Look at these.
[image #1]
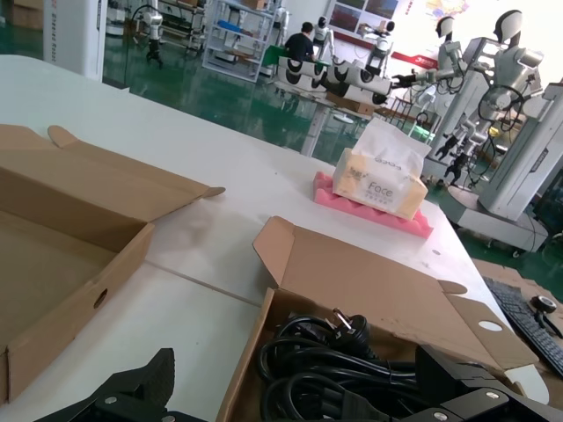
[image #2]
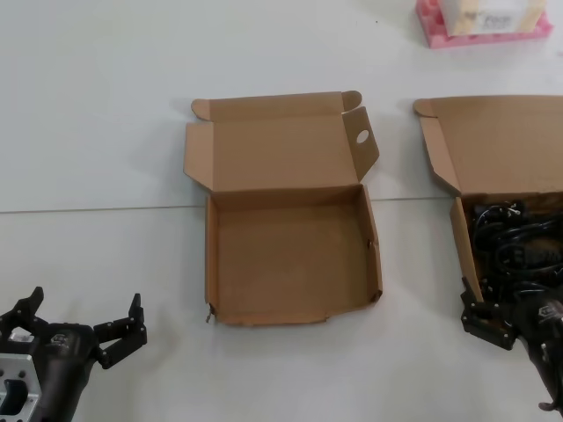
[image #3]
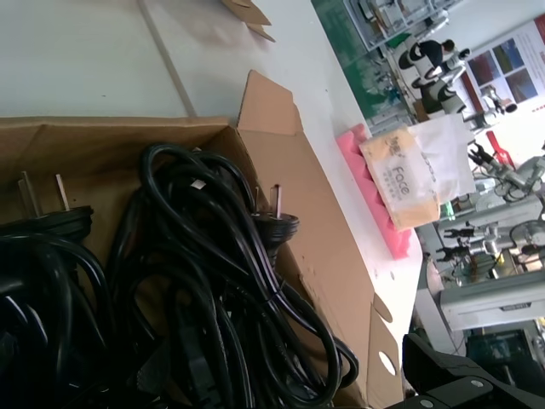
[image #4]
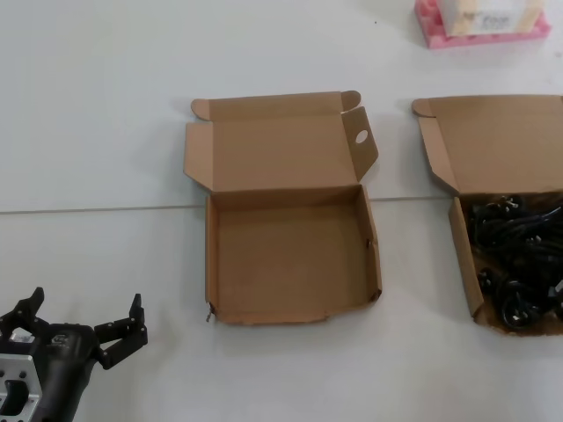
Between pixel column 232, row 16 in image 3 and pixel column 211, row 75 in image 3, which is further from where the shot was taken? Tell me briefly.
pixel column 232, row 16 in image 3
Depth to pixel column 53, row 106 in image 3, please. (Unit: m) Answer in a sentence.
The depth is 0.185 meters.
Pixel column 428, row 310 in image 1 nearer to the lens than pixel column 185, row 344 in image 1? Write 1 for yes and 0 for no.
0
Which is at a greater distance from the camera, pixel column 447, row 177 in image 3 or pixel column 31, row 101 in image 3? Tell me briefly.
Pixel column 447, row 177 in image 3.
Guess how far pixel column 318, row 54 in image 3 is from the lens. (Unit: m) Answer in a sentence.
Its depth is about 0.590 meters.
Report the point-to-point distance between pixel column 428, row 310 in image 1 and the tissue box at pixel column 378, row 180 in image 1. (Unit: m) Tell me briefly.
Just about 0.289 meters.
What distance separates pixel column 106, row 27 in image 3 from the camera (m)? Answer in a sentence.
The depth is 0.239 meters.
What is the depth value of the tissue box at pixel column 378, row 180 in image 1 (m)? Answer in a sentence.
The depth is 0.623 meters.
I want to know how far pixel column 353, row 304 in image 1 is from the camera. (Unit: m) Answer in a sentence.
The camera is 0.356 meters from pixel column 353, row 304 in image 1.
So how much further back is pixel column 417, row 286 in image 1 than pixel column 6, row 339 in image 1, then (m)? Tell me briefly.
Around 0.169 meters deeper.
